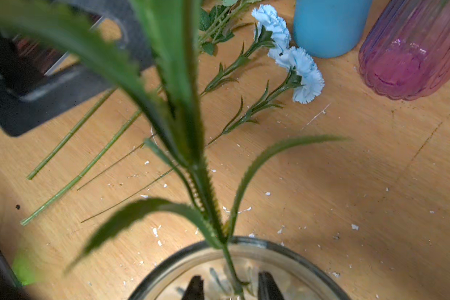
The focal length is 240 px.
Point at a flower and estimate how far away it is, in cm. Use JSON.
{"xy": [294, 57], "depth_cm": 30.4}
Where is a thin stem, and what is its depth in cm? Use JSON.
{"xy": [59, 193], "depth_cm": 35.7}
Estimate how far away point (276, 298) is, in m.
0.080
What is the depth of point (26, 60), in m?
0.085
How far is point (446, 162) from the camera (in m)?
0.279
